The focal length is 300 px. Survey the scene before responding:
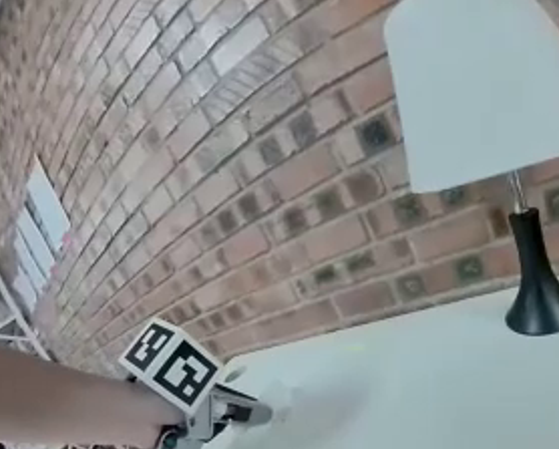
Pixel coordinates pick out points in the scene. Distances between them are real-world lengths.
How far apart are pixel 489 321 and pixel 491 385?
131 mm

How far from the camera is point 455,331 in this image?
1.141 ft

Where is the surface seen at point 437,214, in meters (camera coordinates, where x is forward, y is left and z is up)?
(0.425, -0.230, 0.026)

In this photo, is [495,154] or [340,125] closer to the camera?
[495,154]

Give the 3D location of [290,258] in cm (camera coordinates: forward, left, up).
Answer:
(58.1, -2.0, -6.3)

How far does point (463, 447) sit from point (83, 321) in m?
1.476

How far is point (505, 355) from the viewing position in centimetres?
24.9

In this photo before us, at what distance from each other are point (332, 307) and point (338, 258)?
10.1 centimetres

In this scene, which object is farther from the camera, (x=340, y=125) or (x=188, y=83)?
(x=188, y=83)

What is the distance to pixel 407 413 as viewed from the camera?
0.813ft

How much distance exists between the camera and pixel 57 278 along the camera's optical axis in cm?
122.5

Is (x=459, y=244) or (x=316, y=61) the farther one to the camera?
(x=316, y=61)

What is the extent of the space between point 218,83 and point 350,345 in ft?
1.696

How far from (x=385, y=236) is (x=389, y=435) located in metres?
0.314

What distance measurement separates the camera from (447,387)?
0.832 ft

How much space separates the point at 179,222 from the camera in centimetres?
71.1

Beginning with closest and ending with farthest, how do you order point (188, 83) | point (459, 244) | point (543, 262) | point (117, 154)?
point (543, 262), point (459, 244), point (188, 83), point (117, 154)

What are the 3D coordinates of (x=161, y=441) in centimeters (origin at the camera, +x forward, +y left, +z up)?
(26.3, 13.7, -21.6)

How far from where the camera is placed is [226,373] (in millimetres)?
656

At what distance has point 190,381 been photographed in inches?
10.91

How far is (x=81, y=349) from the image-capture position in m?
1.374

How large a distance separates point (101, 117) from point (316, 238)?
63.5 centimetres

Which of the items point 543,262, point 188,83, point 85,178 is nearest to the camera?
point 543,262
